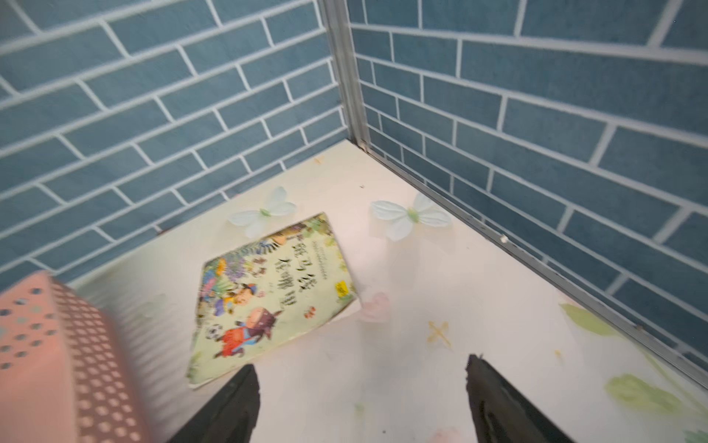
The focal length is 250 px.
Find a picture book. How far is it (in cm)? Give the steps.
Pixel: (276, 287)
Edges: (196, 326), (343, 258)
Size in the image = sqrt((343 - 196)^2 + (326 - 258)^2) = 162 px
True size: about 19.2 cm
Depth = focal length * true size / size in the image = 250 * 19.2 / 162 = 29.6 cm
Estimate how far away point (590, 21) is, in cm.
17.7
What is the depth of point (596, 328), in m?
0.221
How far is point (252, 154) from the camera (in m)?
0.458
